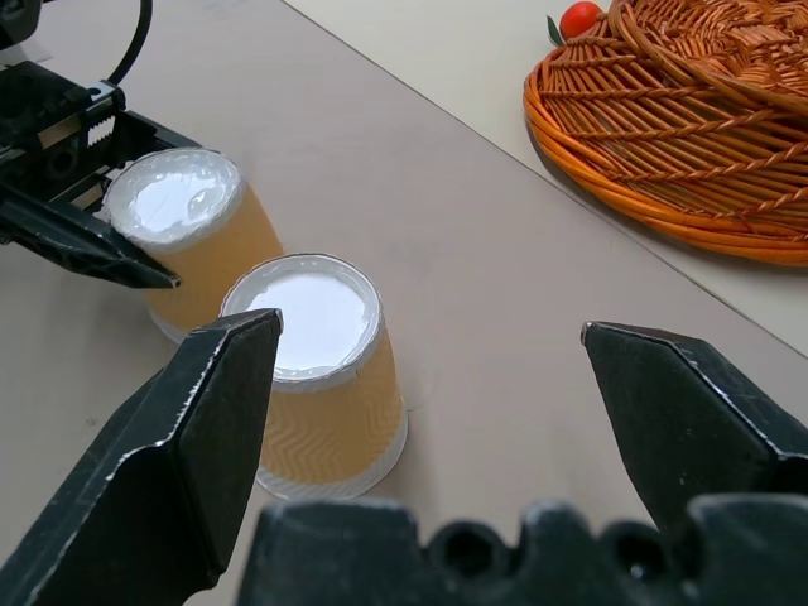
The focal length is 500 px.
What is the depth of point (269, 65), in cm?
45.0
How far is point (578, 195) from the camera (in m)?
0.334
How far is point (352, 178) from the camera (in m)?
0.345
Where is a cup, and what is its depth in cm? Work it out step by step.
Location: (186, 205)
Opposite edges: (150, 255), (256, 196)
Span in the image = sqrt((256 - 150)**2 + (255 - 196)**2) = 121 px
Actual span ~ 4.8 cm
Distance from the camera = focal length * actual span / span in the image = 500 * 4.8 / 121 = 19.8 cm
